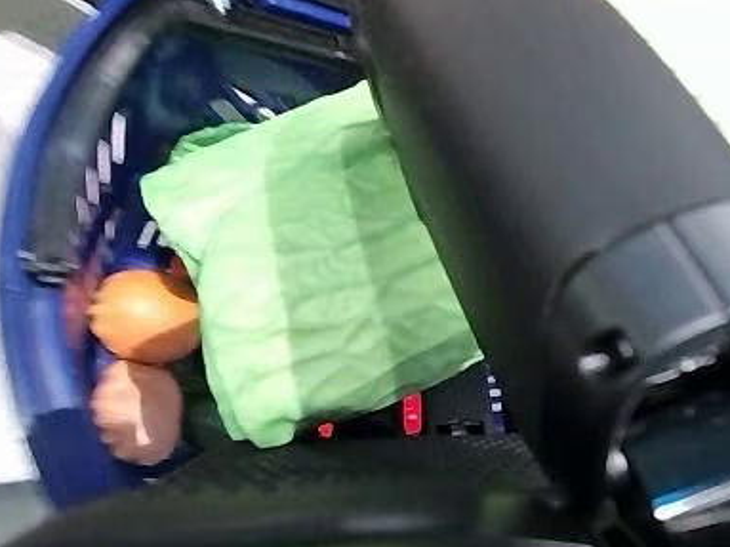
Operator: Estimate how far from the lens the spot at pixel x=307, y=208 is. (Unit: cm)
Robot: 12.3 centimetres
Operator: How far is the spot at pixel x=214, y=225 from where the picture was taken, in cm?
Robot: 12.5 centimetres
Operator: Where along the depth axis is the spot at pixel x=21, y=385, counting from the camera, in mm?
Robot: 238 millimetres
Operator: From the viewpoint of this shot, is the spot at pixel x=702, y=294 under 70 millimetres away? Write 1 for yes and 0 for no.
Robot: 1
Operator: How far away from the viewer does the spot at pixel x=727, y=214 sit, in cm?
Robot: 4.7 centimetres
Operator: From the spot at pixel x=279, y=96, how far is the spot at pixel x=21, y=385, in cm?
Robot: 21.3 centimetres
